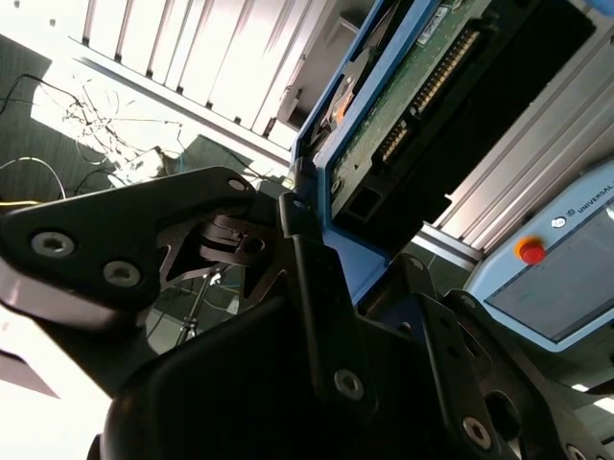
At what distance from the camera does the disk seen at (422,86) appear? (in mm)
=> 109
Who is nearer to the camera, pixel (114,223) or pixel (465,15)?
=> pixel (114,223)
How far is pixel (59,164) from where the picture was taken? (in mm)
=> 1489
